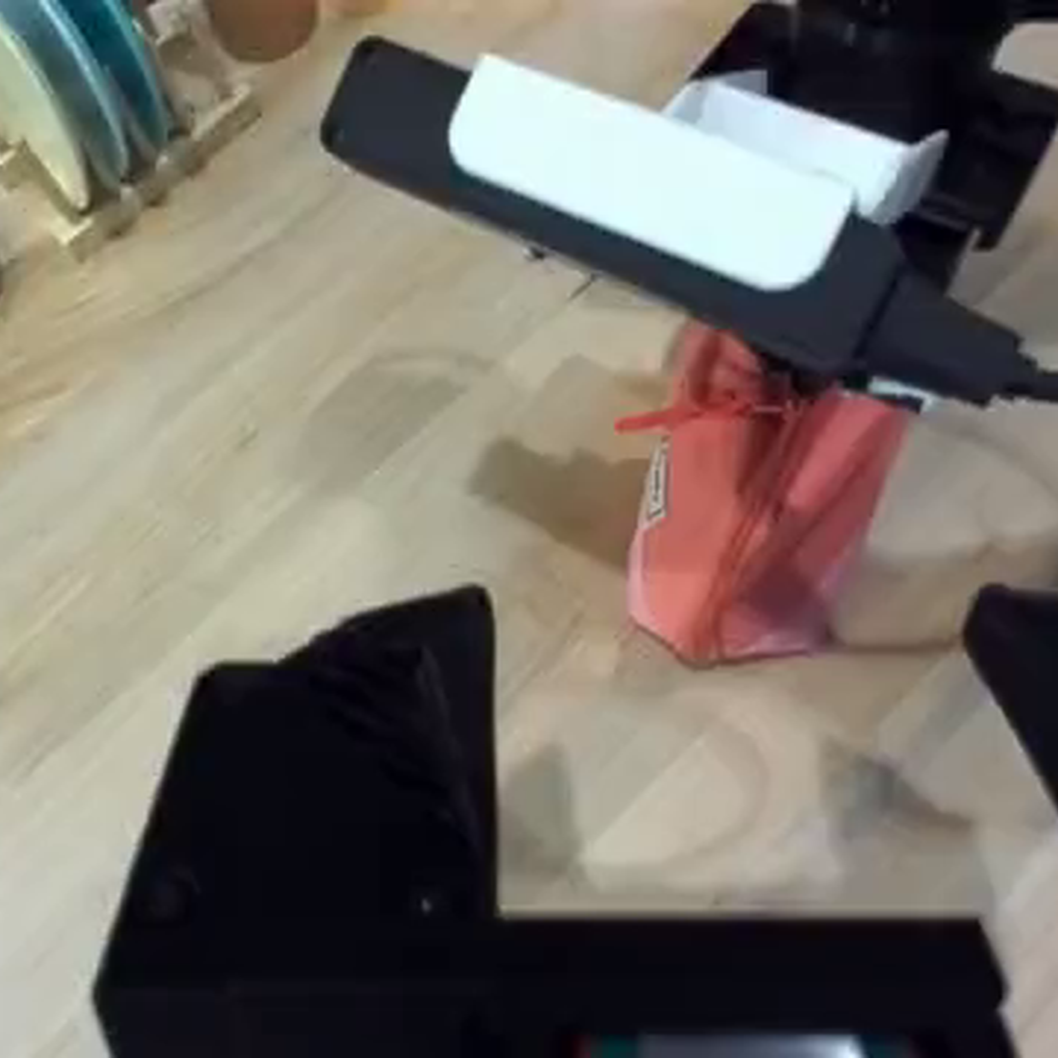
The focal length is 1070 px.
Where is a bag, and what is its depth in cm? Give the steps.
Position in the image: (768, 474)
Opposite edges: (679, 656), (780, 377)
Span in pixels = √((780 − 679)² + (656 − 377)²) = 297 px
Physical span ≈ 10.9 cm
Depth = focal length × physical span ÷ span in pixels = 1070 × 10.9 ÷ 297 = 39.3 cm
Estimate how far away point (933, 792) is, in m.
0.41
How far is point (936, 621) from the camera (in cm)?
42.9
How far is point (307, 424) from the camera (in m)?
0.49
